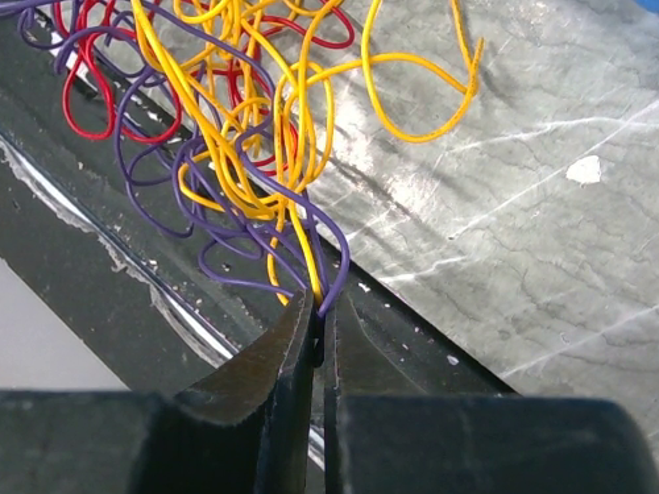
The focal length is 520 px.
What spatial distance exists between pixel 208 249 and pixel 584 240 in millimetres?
145

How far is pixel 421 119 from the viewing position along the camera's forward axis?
0.177m

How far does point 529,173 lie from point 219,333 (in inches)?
5.49

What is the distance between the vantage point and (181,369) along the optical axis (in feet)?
0.757

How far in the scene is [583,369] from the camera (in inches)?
6.56

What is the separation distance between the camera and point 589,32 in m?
0.153

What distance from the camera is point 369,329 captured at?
196 millimetres

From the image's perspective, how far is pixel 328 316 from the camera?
4.78 inches

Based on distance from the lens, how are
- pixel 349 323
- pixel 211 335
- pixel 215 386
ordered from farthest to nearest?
pixel 211 335 > pixel 349 323 > pixel 215 386

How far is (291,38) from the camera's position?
0.193 meters

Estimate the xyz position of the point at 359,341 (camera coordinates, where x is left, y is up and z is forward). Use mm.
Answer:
(-6, -19, 103)

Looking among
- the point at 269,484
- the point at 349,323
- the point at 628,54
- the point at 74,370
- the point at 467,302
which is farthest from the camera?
the point at 74,370

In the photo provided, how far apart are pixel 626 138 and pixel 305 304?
0.359ft

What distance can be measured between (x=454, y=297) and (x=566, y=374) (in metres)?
0.044

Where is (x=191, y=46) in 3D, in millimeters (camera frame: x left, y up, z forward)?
(57, 83, 212)

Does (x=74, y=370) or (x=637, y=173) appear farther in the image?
(x=74, y=370)

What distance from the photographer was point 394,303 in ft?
0.626

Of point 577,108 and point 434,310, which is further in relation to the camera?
point 434,310

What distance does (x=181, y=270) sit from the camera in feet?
0.746

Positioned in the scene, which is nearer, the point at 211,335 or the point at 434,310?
the point at 434,310

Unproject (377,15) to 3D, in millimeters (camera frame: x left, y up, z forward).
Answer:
(-17, 81, 179)

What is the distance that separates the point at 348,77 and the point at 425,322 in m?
0.093

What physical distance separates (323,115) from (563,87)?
8.3 centimetres
